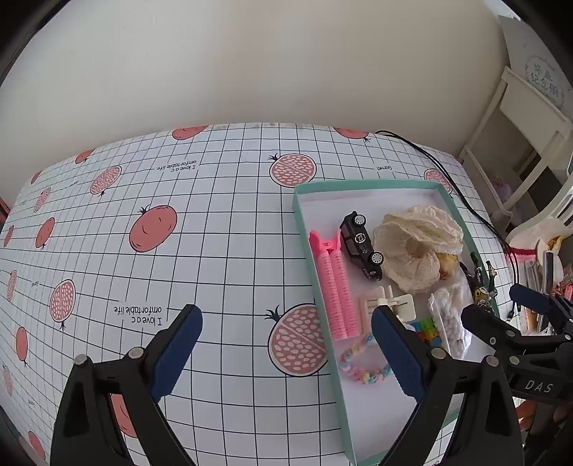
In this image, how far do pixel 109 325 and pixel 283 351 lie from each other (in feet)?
0.564

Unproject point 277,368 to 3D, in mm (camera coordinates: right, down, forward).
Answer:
(-6, 100, 160)

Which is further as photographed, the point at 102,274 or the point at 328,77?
the point at 328,77

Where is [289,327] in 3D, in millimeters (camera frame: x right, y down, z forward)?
(4, 69, 177)

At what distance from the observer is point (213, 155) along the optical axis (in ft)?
0.893

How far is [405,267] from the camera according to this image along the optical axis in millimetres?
182

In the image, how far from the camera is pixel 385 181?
256mm

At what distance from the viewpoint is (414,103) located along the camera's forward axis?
1.073 ft

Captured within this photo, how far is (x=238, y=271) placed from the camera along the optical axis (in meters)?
0.198

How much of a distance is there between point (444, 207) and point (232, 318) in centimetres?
30.8

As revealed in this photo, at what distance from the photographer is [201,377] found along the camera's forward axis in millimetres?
150

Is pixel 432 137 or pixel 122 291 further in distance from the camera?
pixel 432 137

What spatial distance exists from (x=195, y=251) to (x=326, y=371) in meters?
0.163

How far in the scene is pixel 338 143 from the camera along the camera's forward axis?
31.9 centimetres

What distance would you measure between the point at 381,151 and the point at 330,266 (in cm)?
25.7

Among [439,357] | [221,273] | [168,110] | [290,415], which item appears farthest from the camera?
[168,110]

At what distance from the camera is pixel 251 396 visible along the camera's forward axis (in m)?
0.148
